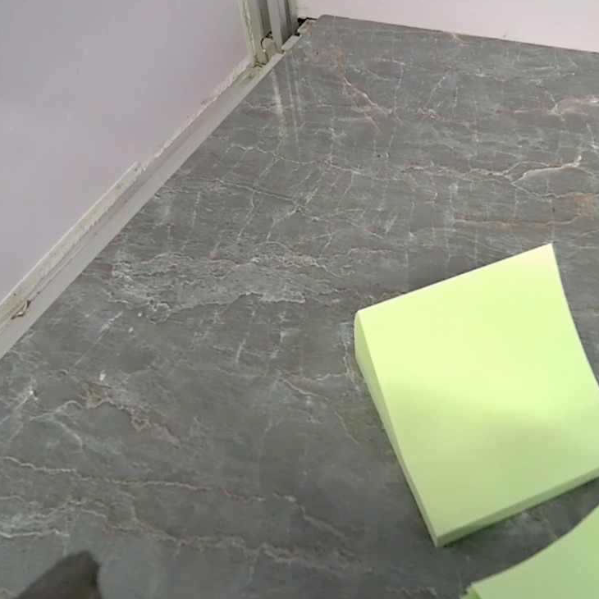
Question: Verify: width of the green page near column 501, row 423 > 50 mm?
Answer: Yes

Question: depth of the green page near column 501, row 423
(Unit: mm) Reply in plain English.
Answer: Roughly 192 mm from the viewpoint.

